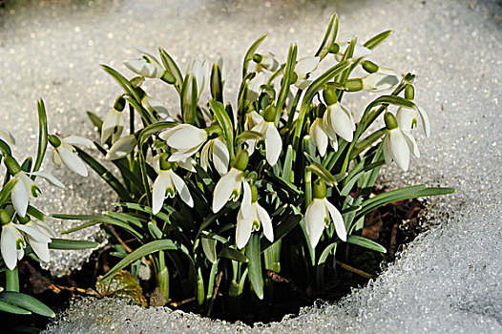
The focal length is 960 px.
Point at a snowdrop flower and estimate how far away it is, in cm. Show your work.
Pixel: (251, 217)
Opposite edges: (246, 181), (246, 243)
Size in the image = 243 - 181 = 62 px
Real size ≈ 2.4 cm
Depth = focal length * real size / size in the image = 960 * 2.4 / 62 = 37.2 cm
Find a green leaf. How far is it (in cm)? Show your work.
Pixel: (142, 254)
Opposite edges: (99, 280), (172, 240)
Size in the image = sqrt((172 - 99)^2 + (280 - 240)^2) = 83 px
Real size ≈ 3.5 cm
Depth = focal length * real size / size in the image = 960 * 3.5 / 83 = 40.5 cm
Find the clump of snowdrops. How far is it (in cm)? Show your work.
Pixel: (252, 166)
Opposite edges: (66, 218), (421, 109)
Size in the image = sqrt((421 - 66)^2 + (218 - 109)^2) = 371 px
Real size ≈ 16.1 cm
Depth = focal length * real size / size in the image = 960 * 16.1 / 371 = 41.7 cm
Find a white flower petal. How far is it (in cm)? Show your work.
Pixel: (315, 220)
Opposite edges: (313, 247), (317, 198)
Size in the image = sqrt((317 - 313)^2 + (247 - 198)^2) = 49 px
Real size ≈ 1.9 cm
Depth = focal length * real size / size in the image = 960 * 1.9 / 49 = 37.2 cm
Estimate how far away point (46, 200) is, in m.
0.500
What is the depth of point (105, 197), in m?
0.518
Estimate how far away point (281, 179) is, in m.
0.409
